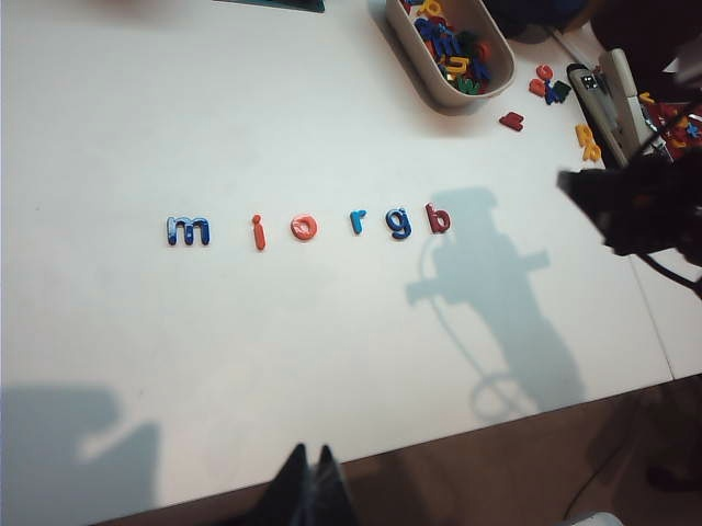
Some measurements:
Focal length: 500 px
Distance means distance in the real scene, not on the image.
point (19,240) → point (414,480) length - 107.5 centimeters.
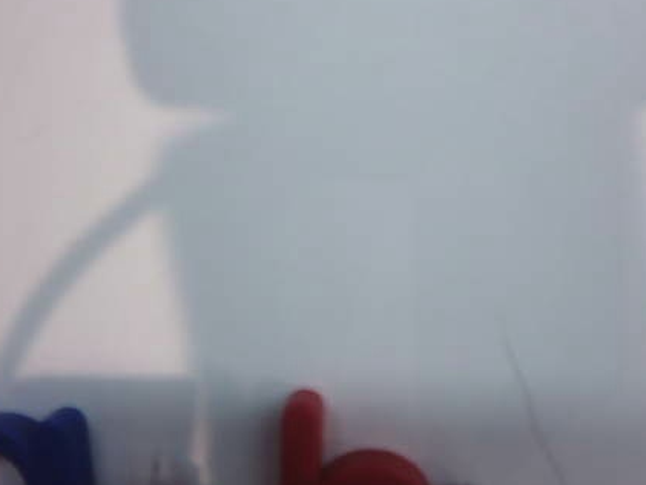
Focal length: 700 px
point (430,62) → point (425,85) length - 0.3 centimeters.
